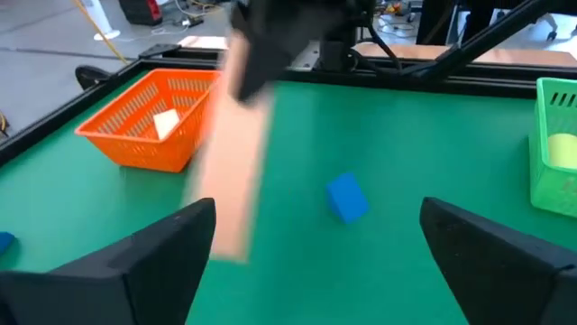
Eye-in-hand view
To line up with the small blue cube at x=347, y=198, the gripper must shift right.
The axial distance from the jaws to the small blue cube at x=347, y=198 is 14.0 cm.
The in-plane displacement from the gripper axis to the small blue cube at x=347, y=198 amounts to 4.0 cm to the right and 6.2 cm down.
